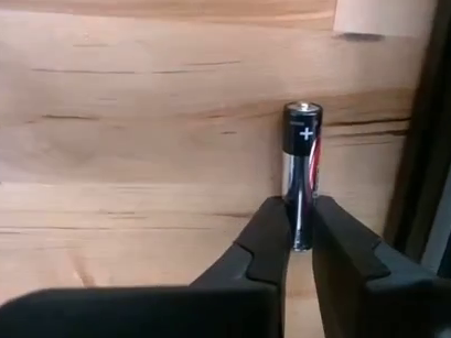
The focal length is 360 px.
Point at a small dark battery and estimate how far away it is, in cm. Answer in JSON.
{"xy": [300, 112], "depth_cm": 9.1}
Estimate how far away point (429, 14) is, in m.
0.09
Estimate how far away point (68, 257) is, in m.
0.11
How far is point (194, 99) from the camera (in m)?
0.09
